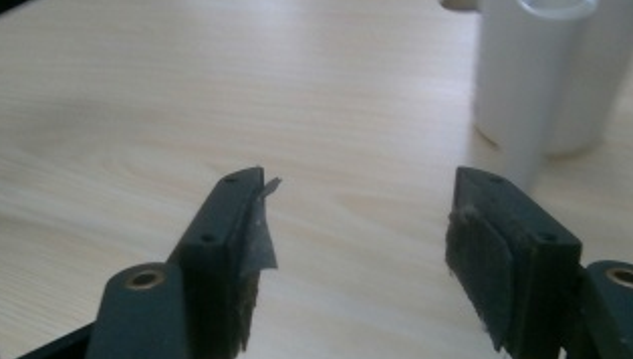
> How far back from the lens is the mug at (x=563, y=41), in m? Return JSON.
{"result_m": 0.147}
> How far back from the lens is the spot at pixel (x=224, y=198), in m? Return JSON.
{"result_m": 0.085}
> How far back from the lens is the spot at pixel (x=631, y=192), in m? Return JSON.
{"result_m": 0.205}
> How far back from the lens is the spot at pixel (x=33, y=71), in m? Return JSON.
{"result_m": 0.398}
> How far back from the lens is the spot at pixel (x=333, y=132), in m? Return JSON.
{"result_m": 0.272}
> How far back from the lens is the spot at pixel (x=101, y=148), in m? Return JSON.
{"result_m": 0.293}
